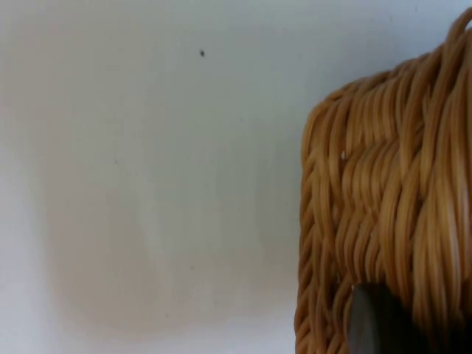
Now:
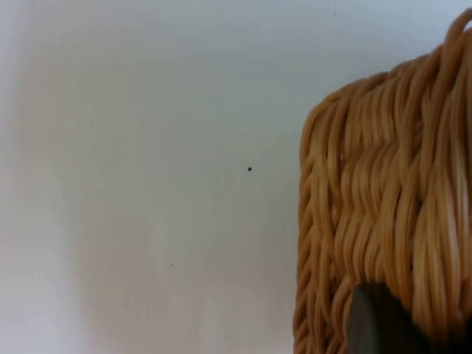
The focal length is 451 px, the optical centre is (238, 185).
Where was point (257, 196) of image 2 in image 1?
[211, 90]
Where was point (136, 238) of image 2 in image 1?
[75, 135]
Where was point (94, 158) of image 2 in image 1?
[15, 42]
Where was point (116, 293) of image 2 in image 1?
[56, 195]
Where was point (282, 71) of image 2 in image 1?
out of view
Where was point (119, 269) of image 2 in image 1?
[58, 169]
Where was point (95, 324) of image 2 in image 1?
[35, 229]
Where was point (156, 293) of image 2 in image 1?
[103, 195]
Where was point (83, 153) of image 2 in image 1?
[2, 34]
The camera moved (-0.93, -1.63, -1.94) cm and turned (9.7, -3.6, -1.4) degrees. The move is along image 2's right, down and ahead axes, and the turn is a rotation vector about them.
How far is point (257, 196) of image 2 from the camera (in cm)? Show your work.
Match in image 1: (211, 90)
Lens distortion: small
With the camera's turn undone = (211, 90) rotated by (-9.7, 3.6, 1.4) degrees = (241, 168)
Shift in y = 168 − 196 = -28 px
Pixels from centre = 168 − 185 = -17 px
Depth = (focal length × move down − pixels from centre × move ahead) ÷ shift = (451 × (-1.63) − (-17) × (-1.94)) ÷ (-28) = (-735.13 − 32.98) ÷ (-28) = -768.11 ÷ (-28) = 27.4 cm
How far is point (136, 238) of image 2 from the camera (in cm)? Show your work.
Match in image 1: (75, 135)
Lens distortion: small
With the camera's turn undone = (75, 135) rotated by (-9.7, 3.6, 1.4) degrees = (107, 208)
Shift in y = 208 − 238 = -30 px
Pixels from centre = 208 − 185 = 23 px
Depth = (focal length × move down − pixels from centre × move ahead) ÷ shift = (451 × (-1.63) − 23 × (-1.94)) ÷ (-30) = (-735.13 − (-44.62)) ÷ (-30) = -690.51 ÷ (-30) = 23.0 cm
